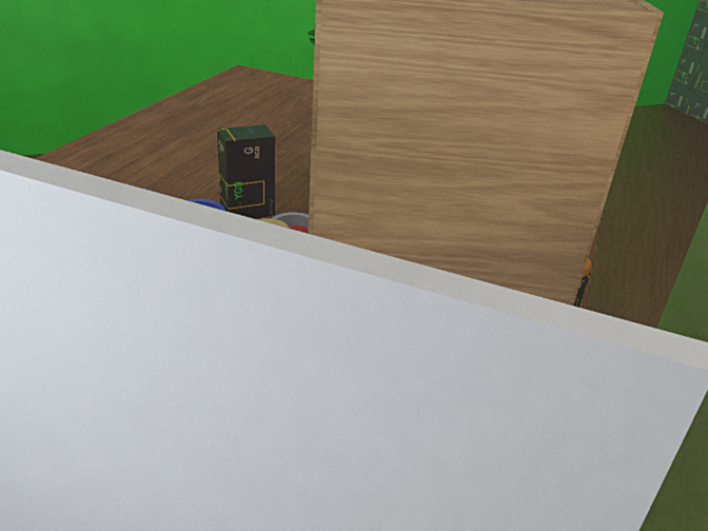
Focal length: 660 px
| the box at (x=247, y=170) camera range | 115.9 centimeters |
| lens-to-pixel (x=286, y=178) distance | 136.6 centimeters |
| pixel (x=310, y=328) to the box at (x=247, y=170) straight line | 85.7 centimeters |
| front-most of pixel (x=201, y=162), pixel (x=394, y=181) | pixel (x=394, y=181) |
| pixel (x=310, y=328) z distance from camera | 34.2 centimeters |
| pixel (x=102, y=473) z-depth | 49.5 centimeters |
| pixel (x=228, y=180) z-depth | 115.5 centimeters |
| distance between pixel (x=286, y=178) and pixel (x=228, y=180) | 22.8 centimeters |
